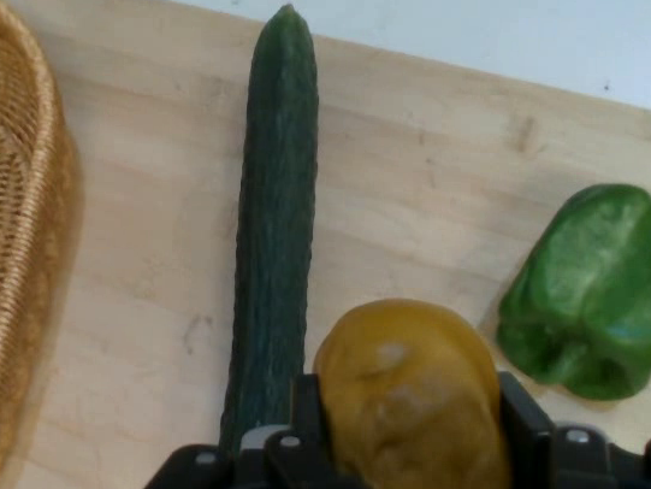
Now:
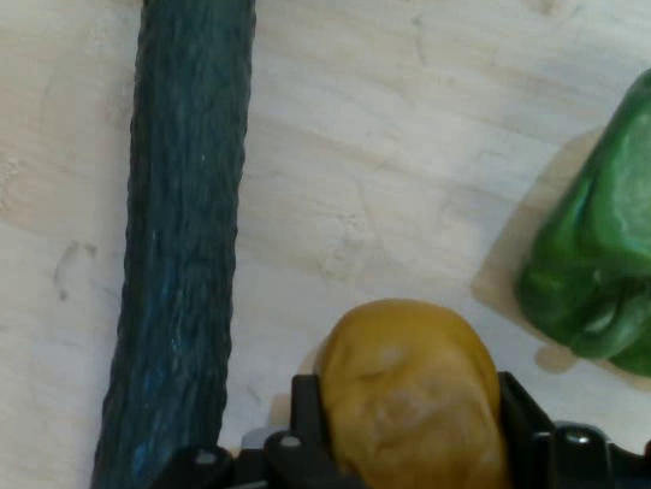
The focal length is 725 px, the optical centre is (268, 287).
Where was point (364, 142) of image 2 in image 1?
[393, 243]
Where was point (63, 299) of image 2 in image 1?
[190, 353]
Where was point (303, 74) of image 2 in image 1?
[351, 198]
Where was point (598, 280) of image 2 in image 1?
[550, 333]
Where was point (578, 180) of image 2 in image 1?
[525, 266]
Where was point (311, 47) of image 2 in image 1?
[356, 180]
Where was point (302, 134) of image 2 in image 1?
[351, 239]
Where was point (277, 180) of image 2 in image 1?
[334, 270]
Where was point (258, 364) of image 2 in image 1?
hidden
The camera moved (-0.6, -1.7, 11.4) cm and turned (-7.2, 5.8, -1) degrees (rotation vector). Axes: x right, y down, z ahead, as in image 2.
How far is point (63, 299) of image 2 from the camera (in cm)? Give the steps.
In image 1: (190, 353)
Lens distortion: small
With the camera's turn undone = (190, 353) rotated by (7.2, -5.8, 1) degrees = (115, 260)
Disparity in x = 115 − 63 = 52 px
Pixels from centre = 115 − 268 = -153 px
Depth = (focal length × move right − pixels from centre × move ahead) / disparity = (725 × (-0.6) − (-153) × 11.4) / 52 = (-435 − (-1744.2)) / 52 = 1309.2 / 52 = 25.2 cm
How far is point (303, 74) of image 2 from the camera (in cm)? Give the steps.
In image 1: (351, 198)
Lens distortion: small
With the camera's turn undone = (351, 198) rotated by (7.2, -5.8, 1) degrees = (281, 105)
Disparity in y = 105 − 74 = 31 px
Pixels from centre = 105 − 287 = -182 px
Depth = (focal length × move down − pixels from centre × move ahead) / disparity = (725 × (-1.7) − (-182) × 11.4) / 31 = (-1232.5 − (-2074.8)) / 31 = 842.3 / 31 = 27.2 cm
